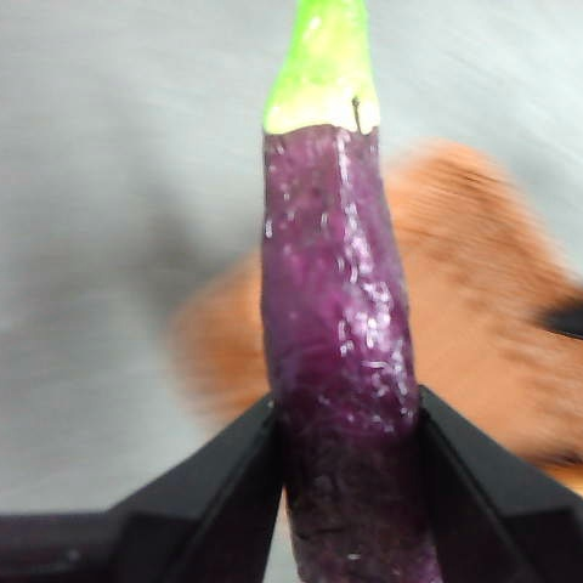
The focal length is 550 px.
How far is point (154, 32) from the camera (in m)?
0.488
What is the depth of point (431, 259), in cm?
41.4
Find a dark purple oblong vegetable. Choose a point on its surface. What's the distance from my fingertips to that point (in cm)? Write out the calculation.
Where the fingertips would meet: at (350, 404), depth ≈ 13.3 cm
Dark purple oblong vegetable: at (345, 391), depth ≈ 10.3 cm
Forward = object depth - fingertip depth = 10.3 - 13.3 = -3.0 cm
Right of the fingertips ≈ -0.1 cm
Down from the fingertips ≈ -0.8 cm
Total distance = √(forward² + right² + down²) = √((-3.0)² + (-0.1)² + (-0.8)²) = 3.1 cm
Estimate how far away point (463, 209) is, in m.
0.390
